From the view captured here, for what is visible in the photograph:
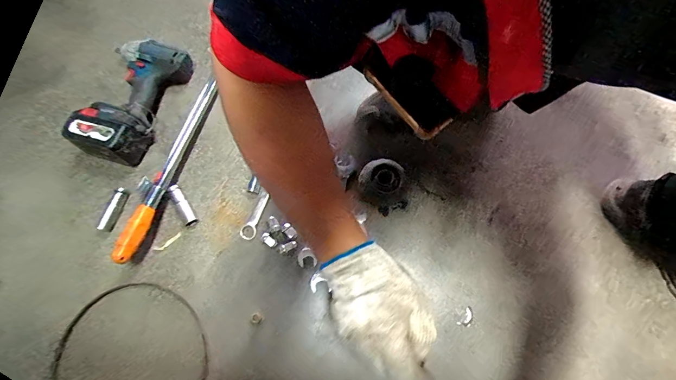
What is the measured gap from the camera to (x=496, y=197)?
2.114ft

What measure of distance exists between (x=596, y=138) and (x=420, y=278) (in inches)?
17.52

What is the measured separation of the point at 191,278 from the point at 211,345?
115 mm

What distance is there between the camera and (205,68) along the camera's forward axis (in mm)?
711

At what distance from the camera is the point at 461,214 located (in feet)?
2.08

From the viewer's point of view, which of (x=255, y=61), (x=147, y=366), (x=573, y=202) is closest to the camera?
(x=255, y=61)

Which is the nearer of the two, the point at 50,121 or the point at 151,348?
the point at 151,348

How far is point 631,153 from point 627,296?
0.871 ft

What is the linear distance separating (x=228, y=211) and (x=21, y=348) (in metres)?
0.37

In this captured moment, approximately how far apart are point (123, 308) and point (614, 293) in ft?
2.69

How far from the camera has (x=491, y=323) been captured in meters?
0.57

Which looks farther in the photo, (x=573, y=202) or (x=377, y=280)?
(x=573, y=202)

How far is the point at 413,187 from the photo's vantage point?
0.64m

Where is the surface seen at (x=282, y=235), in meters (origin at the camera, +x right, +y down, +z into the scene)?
(-0.095, 0.079, 0.607)

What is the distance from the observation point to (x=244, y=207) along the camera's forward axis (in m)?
0.64

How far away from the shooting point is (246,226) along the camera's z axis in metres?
0.62

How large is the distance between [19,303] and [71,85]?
0.38 meters

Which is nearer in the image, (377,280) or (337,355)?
(377,280)

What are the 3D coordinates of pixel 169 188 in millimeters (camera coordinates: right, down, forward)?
(-294, -3, 618)

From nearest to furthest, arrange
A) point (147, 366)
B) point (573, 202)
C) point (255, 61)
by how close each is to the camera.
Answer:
point (255, 61)
point (147, 366)
point (573, 202)

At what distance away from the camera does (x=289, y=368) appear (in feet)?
1.84

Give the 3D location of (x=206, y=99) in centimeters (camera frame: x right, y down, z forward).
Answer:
(-24.8, -17.0, 66.7)

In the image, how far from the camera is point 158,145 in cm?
66.3
